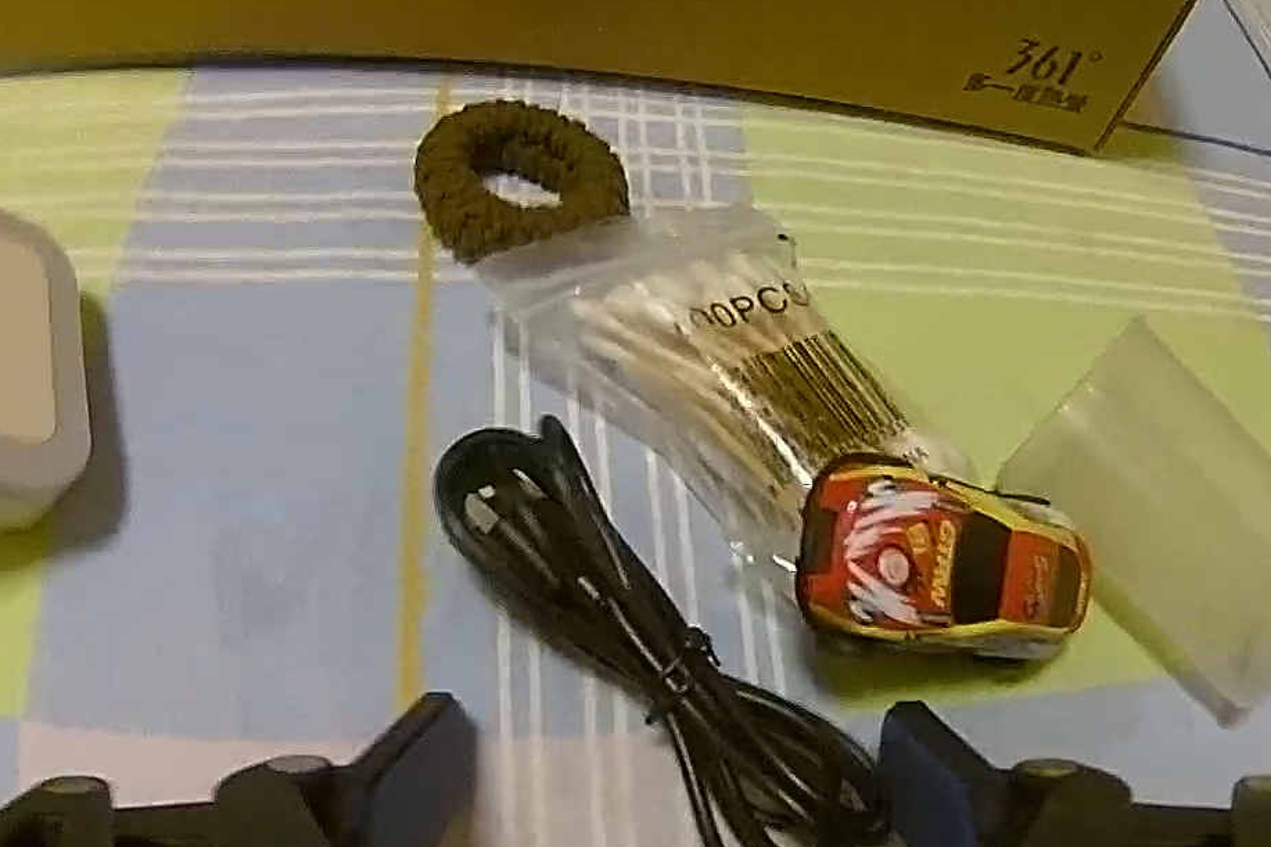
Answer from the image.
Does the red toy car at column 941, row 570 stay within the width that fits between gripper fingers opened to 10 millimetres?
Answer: No
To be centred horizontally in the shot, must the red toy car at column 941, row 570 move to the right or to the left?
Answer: Left
